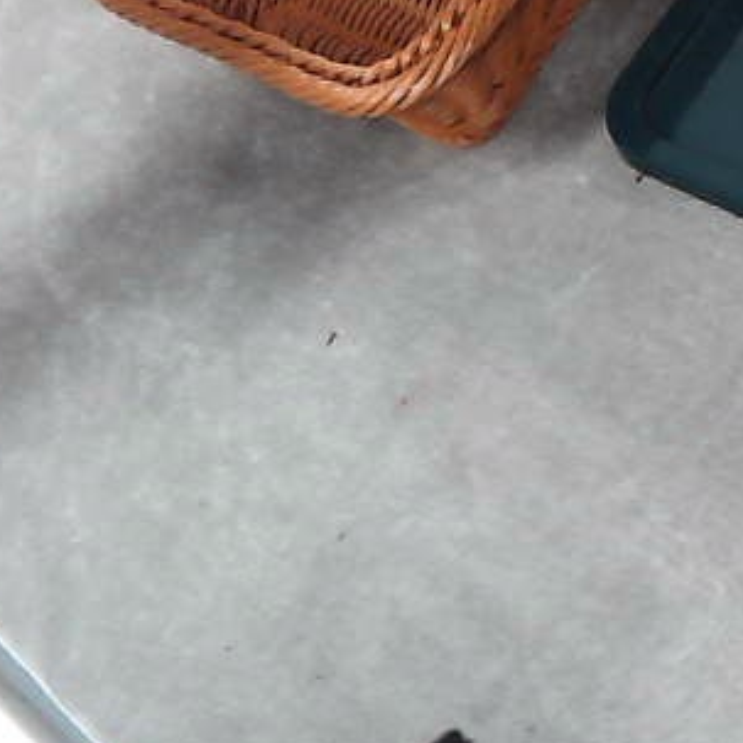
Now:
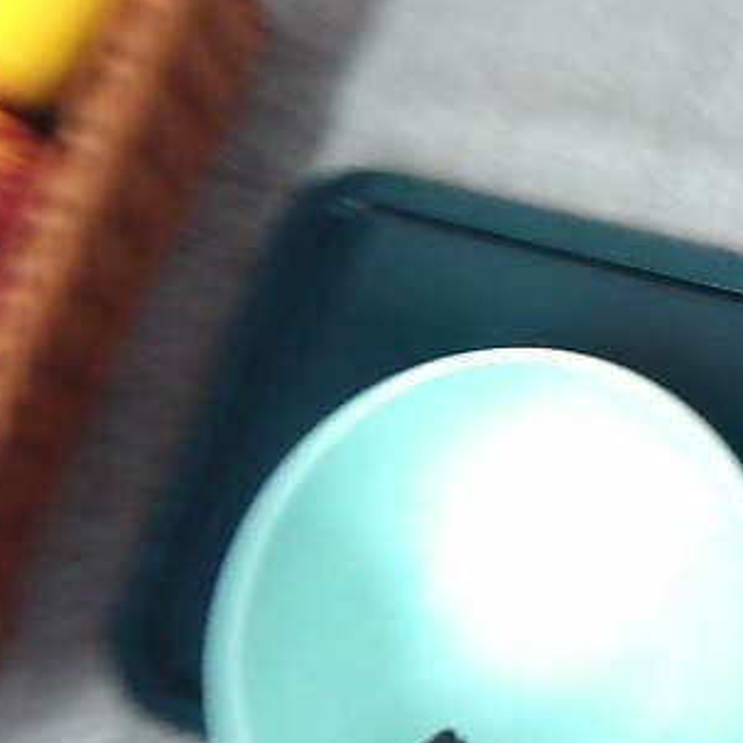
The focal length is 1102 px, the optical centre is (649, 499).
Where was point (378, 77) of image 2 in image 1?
out of view
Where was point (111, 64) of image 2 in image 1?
out of view
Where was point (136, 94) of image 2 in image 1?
out of view
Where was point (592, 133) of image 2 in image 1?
out of view
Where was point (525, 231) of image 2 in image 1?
out of view
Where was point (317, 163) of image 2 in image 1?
out of view
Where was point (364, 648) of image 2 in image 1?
out of view
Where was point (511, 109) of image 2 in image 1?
out of view
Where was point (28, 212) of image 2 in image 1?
out of view
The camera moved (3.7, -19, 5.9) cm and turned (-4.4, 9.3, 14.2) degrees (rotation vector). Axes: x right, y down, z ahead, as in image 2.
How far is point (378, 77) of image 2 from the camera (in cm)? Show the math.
Same point in image 1: out of view, so can't triangulate
Depth: about 33.3 cm
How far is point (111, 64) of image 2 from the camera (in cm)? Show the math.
Same point in image 1: out of view, so can't triangulate
Depth: about 27.9 cm
